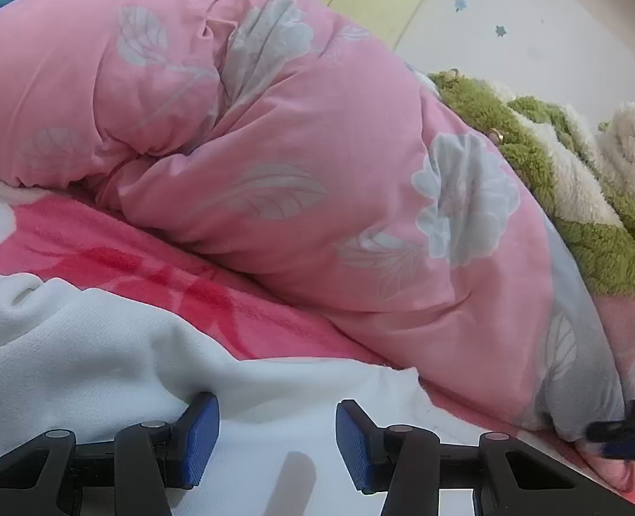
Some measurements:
Query: For the log: distance between the surface at (433, 332) and the surface at (207, 195)?
A. 9.4 cm B. 64.1 cm C. 17.8 cm D. 33.8 cm
Result: C. 17.8 cm
Query: For the log: distance between the surface at (301, 11) and the surface at (438, 175)?
A. 16.5 cm B. 7.7 cm
Result: A. 16.5 cm
Query: For the log: distance between the surface at (459, 462) and the surface at (135, 221)?
A. 17.8 cm B. 26.3 cm
Result: B. 26.3 cm
Query: distance from camera to the surface at (301, 11)?
A. 59.2 cm B. 15.8 cm C. 30.5 cm
Result: C. 30.5 cm
Query: How far back from the lens is the surface at (576, 90)?
A. 598.0 cm B. 352.9 cm C. 208.3 cm D. 1013.3 cm
Result: C. 208.3 cm
Query: Who's closer to the camera, the surface at (459, 462) or the surface at (438, 175)?
A. the surface at (438, 175) B. the surface at (459, 462)
Result: B. the surface at (459, 462)
Query: Report the depth value at the surface at (433, 332).
A. 14.6 cm B. 59.9 cm C. 29.6 cm
Result: C. 29.6 cm
Query: depth from camera for the surface at (135, 221)
A. 13.7 cm B. 6.5 cm C. 60.4 cm D. 28.7 cm
Result: D. 28.7 cm
